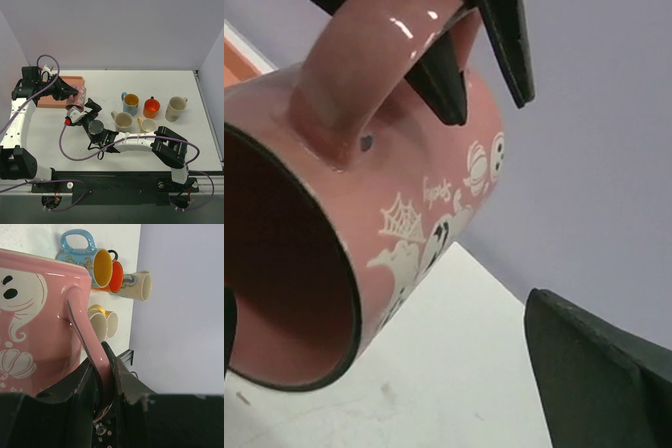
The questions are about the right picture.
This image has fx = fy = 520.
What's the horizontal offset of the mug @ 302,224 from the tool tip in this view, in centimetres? left by 3.1 centimetres
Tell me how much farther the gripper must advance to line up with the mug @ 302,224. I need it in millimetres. about 49 millimetres
